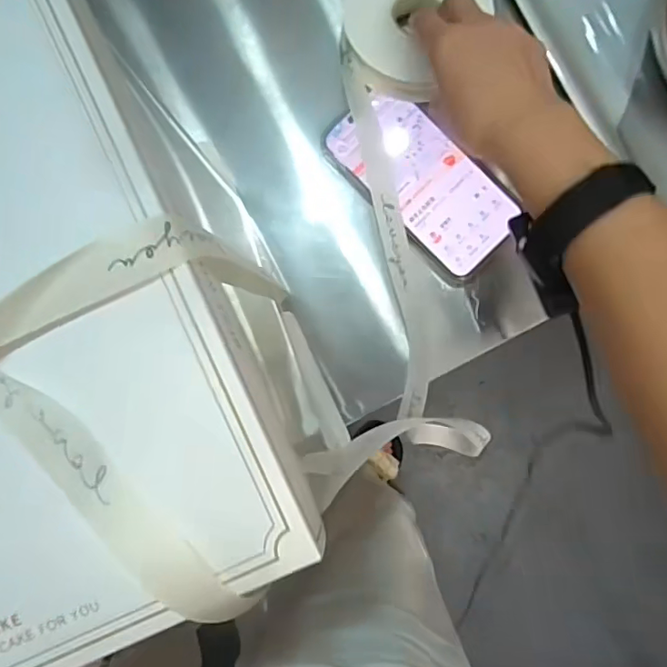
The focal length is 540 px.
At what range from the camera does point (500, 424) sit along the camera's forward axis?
3.957 ft

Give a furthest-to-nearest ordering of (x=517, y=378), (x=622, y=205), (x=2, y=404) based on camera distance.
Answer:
(x=517, y=378) → (x=622, y=205) → (x=2, y=404)

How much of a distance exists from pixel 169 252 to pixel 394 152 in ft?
0.893

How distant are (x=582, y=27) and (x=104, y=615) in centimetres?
46.8

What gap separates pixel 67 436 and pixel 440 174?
1.087ft

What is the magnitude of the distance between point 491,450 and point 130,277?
1.144 metres

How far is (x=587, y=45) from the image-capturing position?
399 millimetres

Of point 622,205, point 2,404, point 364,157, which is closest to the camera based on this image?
point 2,404

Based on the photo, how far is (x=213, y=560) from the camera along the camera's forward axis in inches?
7.78

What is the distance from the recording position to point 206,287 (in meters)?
0.210

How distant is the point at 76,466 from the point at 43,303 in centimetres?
6.0

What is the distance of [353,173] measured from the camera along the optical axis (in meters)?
0.425

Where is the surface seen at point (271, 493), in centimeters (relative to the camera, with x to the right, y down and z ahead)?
(-2.3, 5.9, 19.9)

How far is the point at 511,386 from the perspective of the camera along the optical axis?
122.3 centimetres

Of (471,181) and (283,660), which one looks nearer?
(471,181)

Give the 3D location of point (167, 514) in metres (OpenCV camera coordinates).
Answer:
(-0.061, 0.067, 0.201)

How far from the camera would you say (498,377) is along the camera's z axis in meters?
1.236

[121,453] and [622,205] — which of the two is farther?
[622,205]

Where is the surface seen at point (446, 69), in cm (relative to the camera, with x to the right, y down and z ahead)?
(6.9, -16.2, 33.2)

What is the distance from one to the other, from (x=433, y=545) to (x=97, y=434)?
1.194m

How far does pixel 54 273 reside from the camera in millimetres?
195

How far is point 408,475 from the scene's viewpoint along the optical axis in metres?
1.320

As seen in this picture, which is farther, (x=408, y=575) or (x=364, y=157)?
(x=408, y=575)
